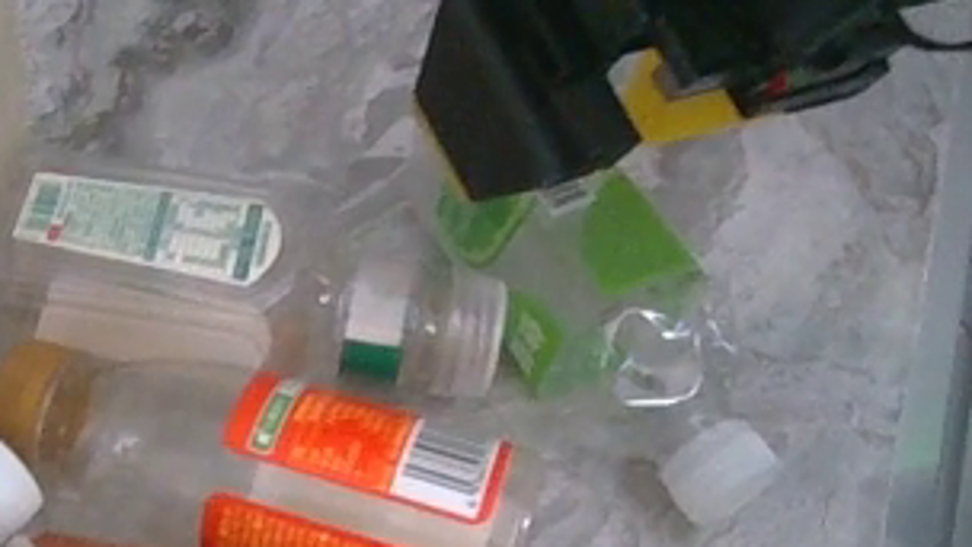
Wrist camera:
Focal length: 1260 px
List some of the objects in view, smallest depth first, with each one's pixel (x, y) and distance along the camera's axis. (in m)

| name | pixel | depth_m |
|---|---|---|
| clear bottle orange label | [388, 452] | 0.337 |
| clear bottle white label | [231, 241] | 0.373 |
| clear bottle white label | [375, 315] | 0.392 |
| clear bottle green label | [535, 337] | 0.406 |

